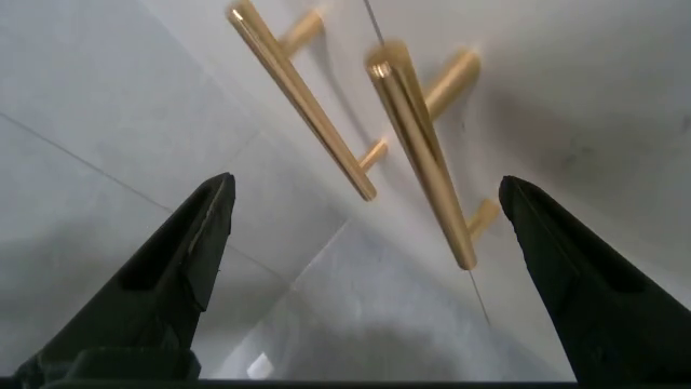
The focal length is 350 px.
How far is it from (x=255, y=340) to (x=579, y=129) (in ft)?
2.964

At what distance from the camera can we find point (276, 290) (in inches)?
34.31

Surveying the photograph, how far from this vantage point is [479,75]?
0.119 m

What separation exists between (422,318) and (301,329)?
28.7 centimetres

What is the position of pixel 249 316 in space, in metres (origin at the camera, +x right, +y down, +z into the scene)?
(-0.231, 0.303, 0.859)

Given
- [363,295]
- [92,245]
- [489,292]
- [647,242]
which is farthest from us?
[363,295]

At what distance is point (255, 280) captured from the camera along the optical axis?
31.98 inches

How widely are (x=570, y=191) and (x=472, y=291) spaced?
348 millimetres

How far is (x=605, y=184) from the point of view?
11.7 cm

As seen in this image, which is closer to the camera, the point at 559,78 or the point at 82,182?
the point at 559,78

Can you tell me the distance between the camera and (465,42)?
0.112 m

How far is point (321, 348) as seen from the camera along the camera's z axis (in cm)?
78.5

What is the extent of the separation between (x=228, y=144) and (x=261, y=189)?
0.125 metres

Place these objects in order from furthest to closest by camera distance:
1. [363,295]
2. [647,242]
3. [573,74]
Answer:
[363,295] → [647,242] → [573,74]

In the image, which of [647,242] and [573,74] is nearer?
[573,74]

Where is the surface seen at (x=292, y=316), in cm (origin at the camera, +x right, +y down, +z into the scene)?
(-12.7, 30.1, 85.4)

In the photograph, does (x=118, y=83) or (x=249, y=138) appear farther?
(x=249, y=138)

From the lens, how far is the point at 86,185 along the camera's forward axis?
49.3 cm

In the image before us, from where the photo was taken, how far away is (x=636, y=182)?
107 mm

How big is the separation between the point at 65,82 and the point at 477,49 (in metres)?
0.494

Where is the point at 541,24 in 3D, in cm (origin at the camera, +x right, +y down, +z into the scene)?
(5.0, -4.2, 8.9)

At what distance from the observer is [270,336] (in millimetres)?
856

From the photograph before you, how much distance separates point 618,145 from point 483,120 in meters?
0.047
